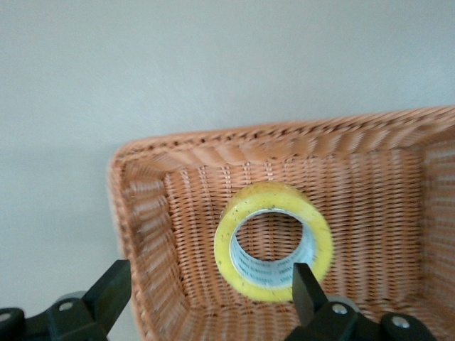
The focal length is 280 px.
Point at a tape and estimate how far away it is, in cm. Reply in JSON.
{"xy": [261, 280], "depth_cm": 27.9}
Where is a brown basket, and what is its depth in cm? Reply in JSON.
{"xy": [377, 173], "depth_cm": 29.3}
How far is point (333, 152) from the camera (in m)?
0.284
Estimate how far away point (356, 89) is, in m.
0.287
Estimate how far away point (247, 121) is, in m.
0.302
